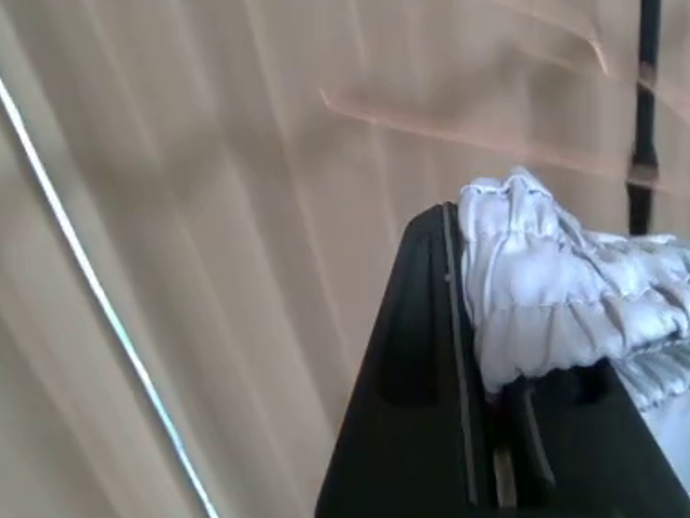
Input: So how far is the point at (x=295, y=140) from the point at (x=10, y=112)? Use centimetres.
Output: approximately 29.7 cm
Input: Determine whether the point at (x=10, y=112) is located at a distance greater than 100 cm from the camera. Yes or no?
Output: no
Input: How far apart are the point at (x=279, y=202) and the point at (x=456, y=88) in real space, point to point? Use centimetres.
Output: approximately 27.8 cm
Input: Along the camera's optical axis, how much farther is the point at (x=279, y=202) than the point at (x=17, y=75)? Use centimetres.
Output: approximately 17.3 cm
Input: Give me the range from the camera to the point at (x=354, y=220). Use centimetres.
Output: approximately 81.3 cm
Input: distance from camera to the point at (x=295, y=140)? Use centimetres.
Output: approximately 75.6 cm
